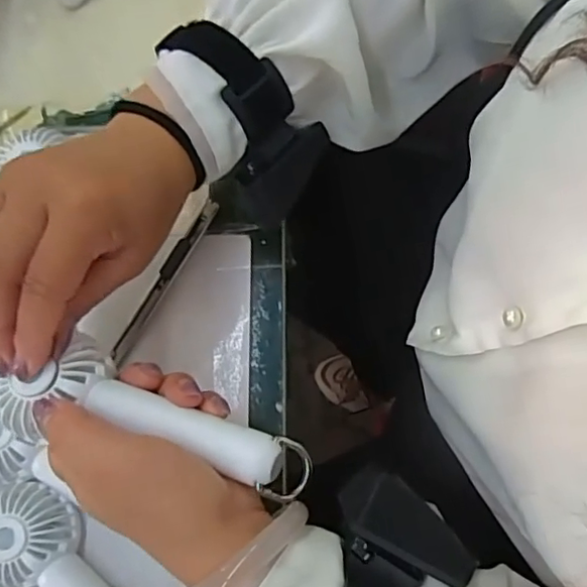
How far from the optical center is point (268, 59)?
1.057 ft

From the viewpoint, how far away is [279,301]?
0.383m

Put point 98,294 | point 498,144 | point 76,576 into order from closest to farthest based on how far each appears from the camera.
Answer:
point 498,144, point 98,294, point 76,576

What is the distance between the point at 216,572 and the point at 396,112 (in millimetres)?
312

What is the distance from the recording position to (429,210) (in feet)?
2.308

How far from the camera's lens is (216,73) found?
1.046ft

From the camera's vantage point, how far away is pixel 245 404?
36.1 centimetres

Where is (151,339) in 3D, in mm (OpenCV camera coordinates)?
(-89, 32, 382)

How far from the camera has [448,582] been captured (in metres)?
0.259

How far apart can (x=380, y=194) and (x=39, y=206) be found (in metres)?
0.484

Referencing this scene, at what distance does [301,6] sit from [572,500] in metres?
0.263

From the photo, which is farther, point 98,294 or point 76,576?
point 76,576

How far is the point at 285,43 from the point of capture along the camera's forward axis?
0.316 metres

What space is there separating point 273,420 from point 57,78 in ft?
0.939

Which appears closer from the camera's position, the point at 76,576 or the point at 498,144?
the point at 498,144

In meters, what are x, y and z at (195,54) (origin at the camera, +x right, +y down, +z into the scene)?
(-0.049, -0.120, 0.325)

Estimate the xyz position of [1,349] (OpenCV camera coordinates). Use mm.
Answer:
(-131, 28, 275)

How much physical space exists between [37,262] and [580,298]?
22.3 centimetres

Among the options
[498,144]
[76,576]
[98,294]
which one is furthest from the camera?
[76,576]

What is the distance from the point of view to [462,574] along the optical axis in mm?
263

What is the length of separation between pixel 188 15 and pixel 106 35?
0.059 metres

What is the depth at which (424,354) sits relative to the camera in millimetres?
322
